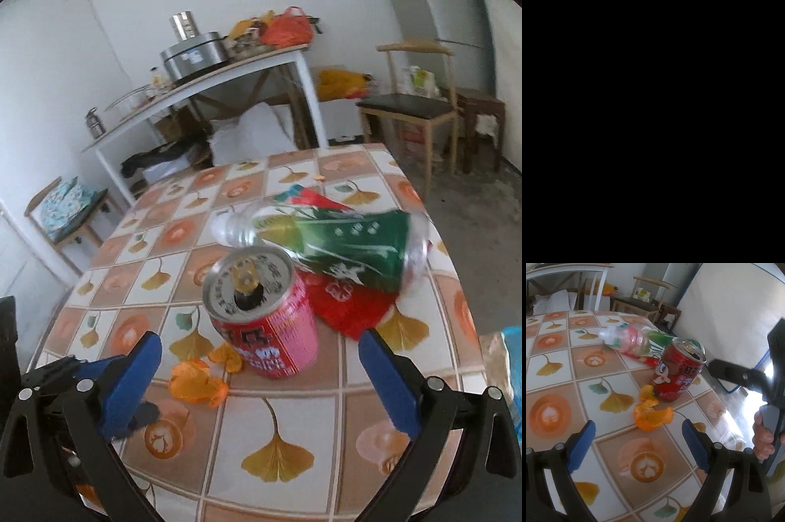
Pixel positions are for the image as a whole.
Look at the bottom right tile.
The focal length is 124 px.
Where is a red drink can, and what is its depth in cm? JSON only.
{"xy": [679, 373], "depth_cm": 15.7}
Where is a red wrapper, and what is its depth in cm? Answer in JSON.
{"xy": [650, 360], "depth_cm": 26.0}
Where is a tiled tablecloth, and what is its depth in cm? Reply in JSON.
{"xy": [548, 373], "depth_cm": 16.6}
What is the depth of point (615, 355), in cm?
24.3
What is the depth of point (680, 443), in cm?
15.8
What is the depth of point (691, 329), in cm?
147.2
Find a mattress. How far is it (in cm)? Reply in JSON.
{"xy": [729, 311], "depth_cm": 95.7}
